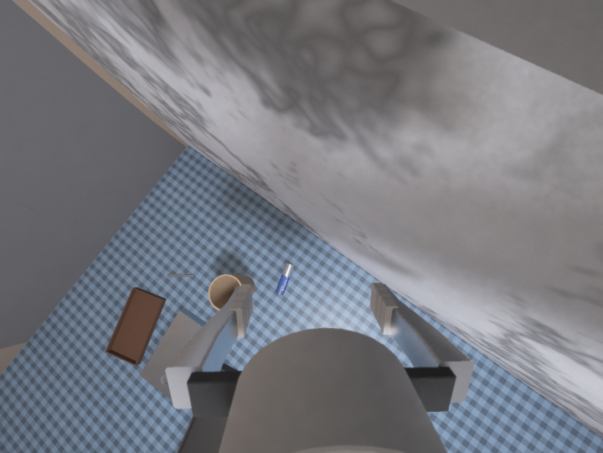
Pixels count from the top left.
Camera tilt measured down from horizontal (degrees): 79 deg
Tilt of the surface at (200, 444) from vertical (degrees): 90 deg
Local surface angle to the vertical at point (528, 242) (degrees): 0 deg
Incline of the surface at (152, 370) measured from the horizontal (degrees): 0 deg
